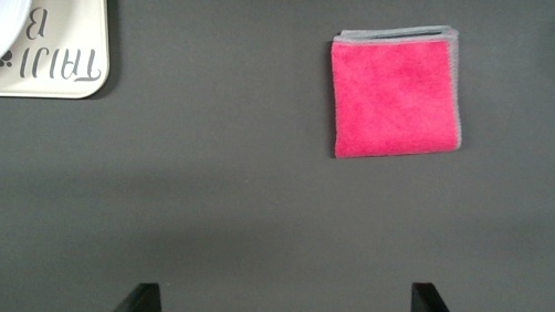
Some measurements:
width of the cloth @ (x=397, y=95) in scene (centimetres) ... 12
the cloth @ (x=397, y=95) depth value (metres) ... 0.41
